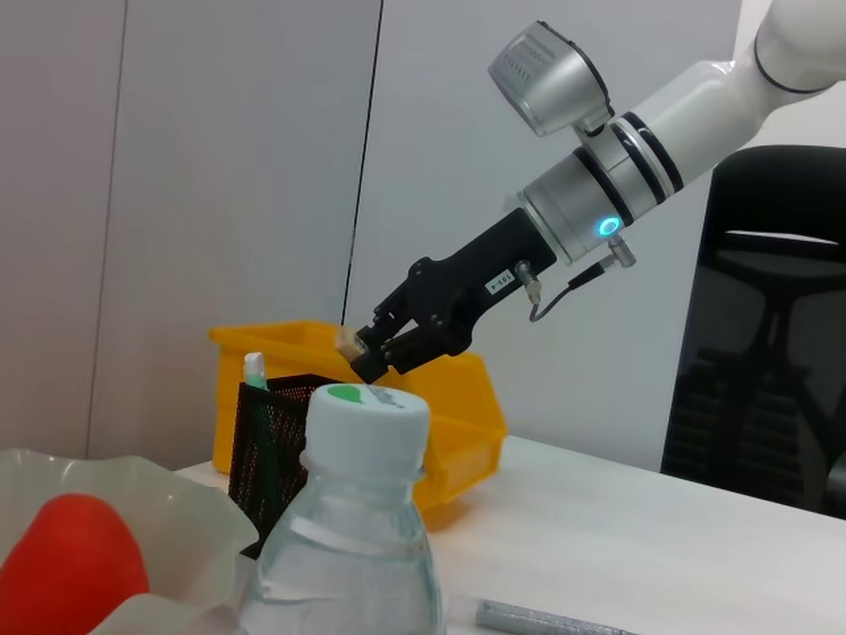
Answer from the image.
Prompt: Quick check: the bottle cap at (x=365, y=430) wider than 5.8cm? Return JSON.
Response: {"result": false}

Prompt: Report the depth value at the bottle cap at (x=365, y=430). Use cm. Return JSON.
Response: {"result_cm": 19.7}

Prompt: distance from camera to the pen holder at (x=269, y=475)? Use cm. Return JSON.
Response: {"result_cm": 50.0}

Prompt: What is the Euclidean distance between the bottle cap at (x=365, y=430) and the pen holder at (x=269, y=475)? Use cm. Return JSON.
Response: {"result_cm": 32.0}

